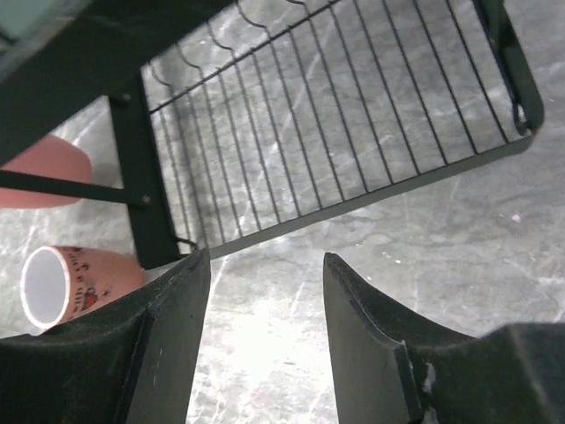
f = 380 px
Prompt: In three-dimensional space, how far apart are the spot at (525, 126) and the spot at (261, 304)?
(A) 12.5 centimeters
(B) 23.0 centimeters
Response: B

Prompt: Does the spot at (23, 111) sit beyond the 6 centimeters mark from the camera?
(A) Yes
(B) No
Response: A

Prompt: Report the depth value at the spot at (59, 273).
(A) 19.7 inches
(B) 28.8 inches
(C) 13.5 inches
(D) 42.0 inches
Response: C

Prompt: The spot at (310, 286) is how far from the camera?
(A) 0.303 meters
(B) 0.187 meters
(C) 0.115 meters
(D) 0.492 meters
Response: A

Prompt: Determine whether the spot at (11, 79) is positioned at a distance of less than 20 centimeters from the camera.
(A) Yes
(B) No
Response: A

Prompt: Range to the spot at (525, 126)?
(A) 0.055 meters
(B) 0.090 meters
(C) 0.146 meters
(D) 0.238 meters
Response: D

